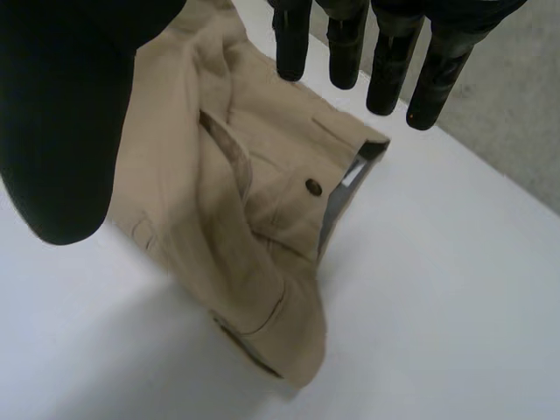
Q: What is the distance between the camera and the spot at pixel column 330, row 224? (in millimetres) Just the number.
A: 307
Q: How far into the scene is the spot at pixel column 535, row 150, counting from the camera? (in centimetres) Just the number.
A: 57.0
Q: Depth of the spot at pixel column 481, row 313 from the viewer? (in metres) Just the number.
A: 0.308
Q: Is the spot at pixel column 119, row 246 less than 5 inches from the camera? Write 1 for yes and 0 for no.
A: 0
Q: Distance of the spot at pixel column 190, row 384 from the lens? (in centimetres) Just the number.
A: 17.4
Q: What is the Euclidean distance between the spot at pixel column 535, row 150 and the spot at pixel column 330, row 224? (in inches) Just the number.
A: 18.9
